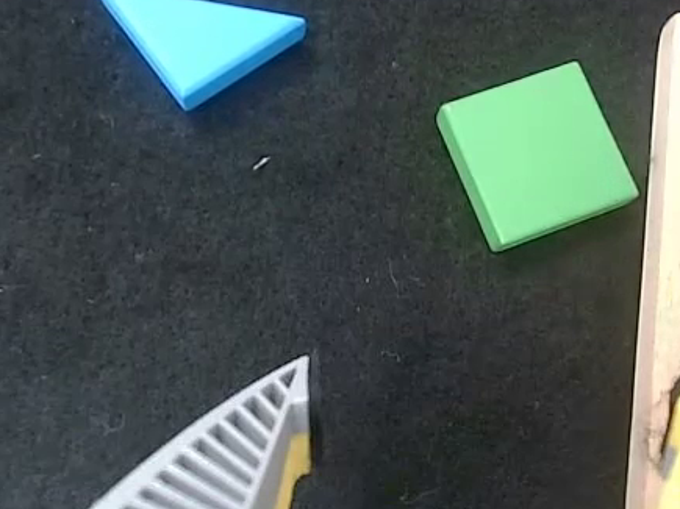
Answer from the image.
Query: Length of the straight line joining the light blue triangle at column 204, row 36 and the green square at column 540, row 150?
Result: Straight line: 3.1 in.
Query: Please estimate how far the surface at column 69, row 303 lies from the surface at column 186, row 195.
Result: I get 1.3 in.
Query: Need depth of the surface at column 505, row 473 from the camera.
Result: It's about 6.0 in away.
